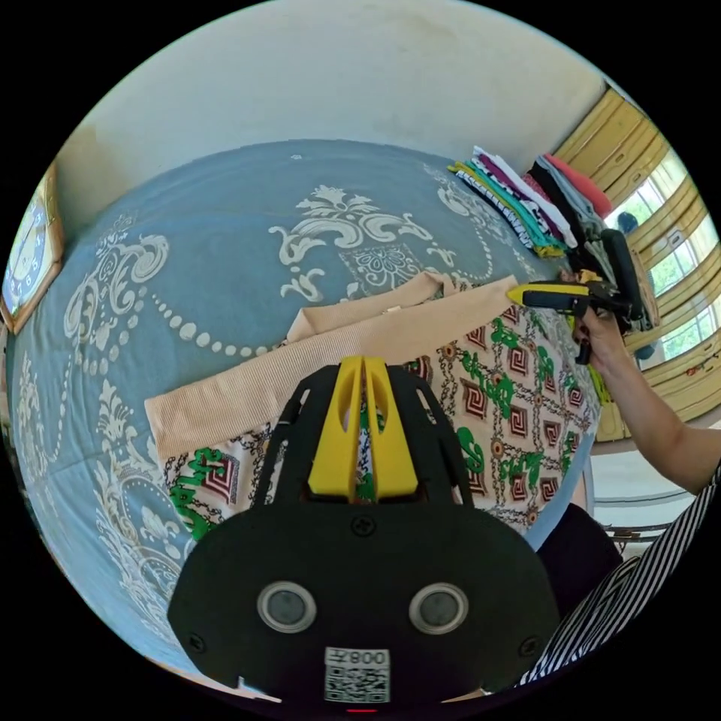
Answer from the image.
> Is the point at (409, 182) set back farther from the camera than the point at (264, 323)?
yes
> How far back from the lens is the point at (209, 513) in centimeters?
15.4 cm
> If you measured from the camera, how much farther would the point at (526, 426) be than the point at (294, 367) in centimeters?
5.7 cm
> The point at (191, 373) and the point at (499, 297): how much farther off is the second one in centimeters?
15.4 cm
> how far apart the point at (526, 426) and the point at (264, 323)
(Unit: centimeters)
43.2 cm
